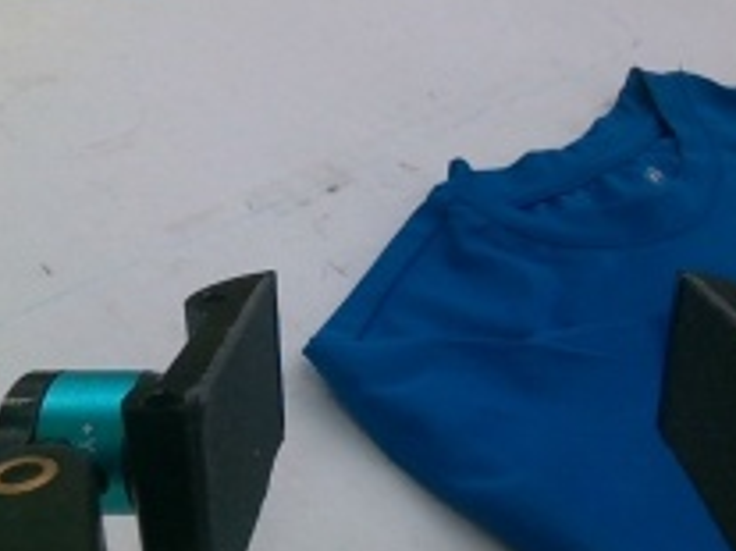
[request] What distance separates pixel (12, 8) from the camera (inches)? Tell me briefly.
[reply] Seen from the camera, pixel (12, 8) lies at a depth of 13.7 in.
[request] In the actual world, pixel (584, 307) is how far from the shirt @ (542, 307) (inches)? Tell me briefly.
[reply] Going straight from pixel (584, 307) to the shirt @ (542, 307) covers 0.6 in.
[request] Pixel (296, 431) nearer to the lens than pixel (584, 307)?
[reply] yep
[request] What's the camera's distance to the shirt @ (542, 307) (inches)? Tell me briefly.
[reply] From where the picture was taken, the shirt @ (542, 307) is about 9.0 in away.
